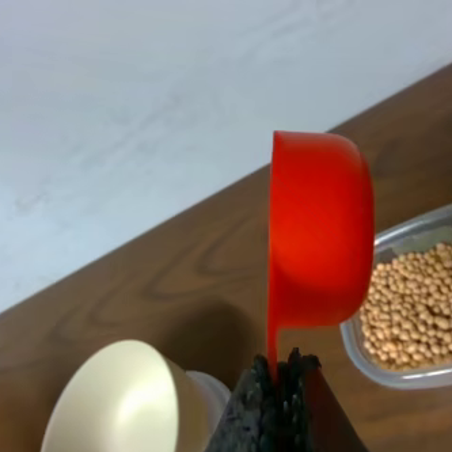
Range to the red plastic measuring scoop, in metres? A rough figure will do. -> 0.10 meters or so.
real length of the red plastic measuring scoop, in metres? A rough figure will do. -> 0.05 meters end to end.
